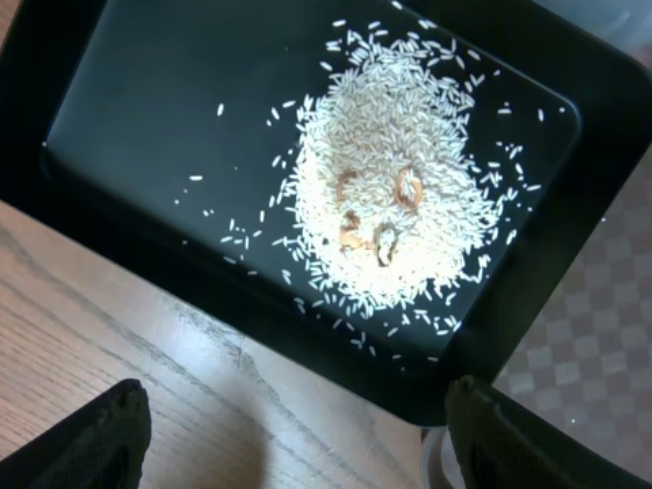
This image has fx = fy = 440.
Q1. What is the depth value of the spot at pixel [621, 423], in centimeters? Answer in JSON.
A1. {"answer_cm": 25.6}

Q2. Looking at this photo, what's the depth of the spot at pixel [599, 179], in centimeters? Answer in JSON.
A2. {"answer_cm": 21.3}

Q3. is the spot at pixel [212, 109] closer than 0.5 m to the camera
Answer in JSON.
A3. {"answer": true}

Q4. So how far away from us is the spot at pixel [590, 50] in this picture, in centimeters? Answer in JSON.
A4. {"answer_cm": 19.6}

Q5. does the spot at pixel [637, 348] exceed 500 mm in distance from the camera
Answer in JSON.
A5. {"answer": false}

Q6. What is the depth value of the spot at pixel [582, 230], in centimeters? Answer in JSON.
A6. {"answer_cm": 21.0}

